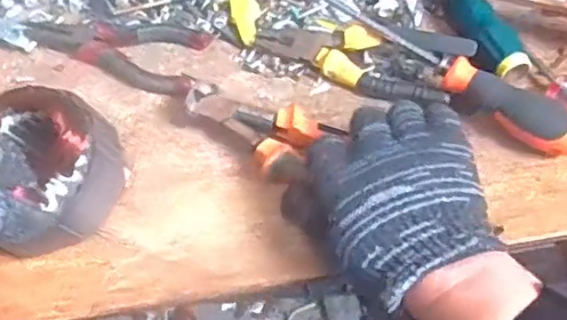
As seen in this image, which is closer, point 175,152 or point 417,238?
point 417,238

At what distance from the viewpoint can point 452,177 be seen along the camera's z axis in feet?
1.279

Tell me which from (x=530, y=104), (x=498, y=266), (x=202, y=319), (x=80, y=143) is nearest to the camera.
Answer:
(x=498, y=266)

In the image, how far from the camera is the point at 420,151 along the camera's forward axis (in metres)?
0.395

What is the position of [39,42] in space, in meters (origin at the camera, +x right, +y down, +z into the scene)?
(-0.202, -0.097, 0.541)

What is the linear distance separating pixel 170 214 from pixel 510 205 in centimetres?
23.5

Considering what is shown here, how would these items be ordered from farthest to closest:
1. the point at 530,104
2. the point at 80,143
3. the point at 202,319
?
the point at 202,319 → the point at 530,104 → the point at 80,143

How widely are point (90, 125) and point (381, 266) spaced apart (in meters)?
0.198

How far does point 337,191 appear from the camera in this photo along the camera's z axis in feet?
1.279

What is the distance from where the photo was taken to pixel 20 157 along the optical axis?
0.409 m

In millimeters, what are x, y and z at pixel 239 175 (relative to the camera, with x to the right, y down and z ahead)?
(-32, 11, 475)

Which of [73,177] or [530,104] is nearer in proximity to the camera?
[73,177]

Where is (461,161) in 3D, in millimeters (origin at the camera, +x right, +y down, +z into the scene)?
(105, 1, 396)

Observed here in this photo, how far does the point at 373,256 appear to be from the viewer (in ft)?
1.239

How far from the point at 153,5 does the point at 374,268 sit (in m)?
0.308

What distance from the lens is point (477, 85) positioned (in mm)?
484

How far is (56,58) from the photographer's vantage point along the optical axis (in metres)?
0.538

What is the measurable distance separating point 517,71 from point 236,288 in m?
0.266

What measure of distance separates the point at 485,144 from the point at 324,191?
15.3 centimetres

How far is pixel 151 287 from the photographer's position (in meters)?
0.439

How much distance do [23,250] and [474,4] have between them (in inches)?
14.87

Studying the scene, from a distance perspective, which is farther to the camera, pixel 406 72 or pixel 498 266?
pixel 406 72

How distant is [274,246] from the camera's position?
0.446 meters
